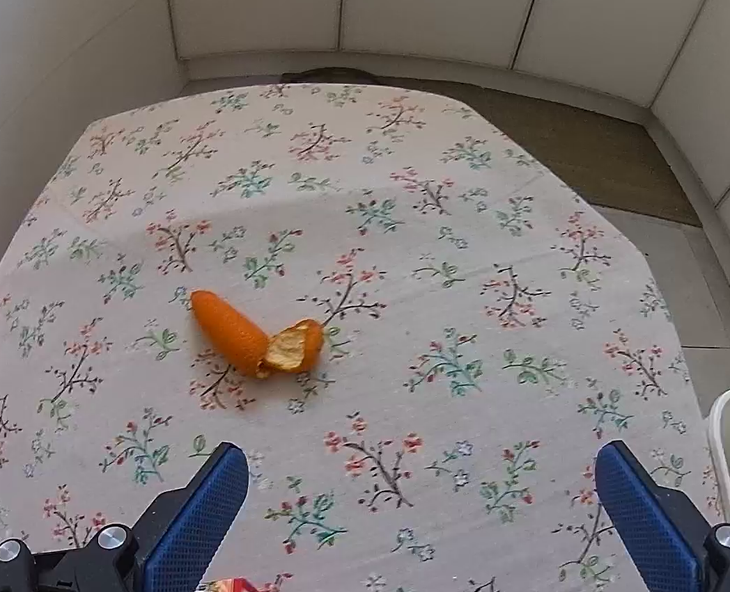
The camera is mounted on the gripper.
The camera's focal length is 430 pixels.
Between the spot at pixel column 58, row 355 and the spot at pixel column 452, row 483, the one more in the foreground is the spot at pixel column 452, row 483.
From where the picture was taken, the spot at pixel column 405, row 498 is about 0.216 meters away.
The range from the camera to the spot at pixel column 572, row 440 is 0.234 meters.
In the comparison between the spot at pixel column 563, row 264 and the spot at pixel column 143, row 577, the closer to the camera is the spot at pixel column 143, row 577.
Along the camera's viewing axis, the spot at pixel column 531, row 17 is 0.750 meters out.
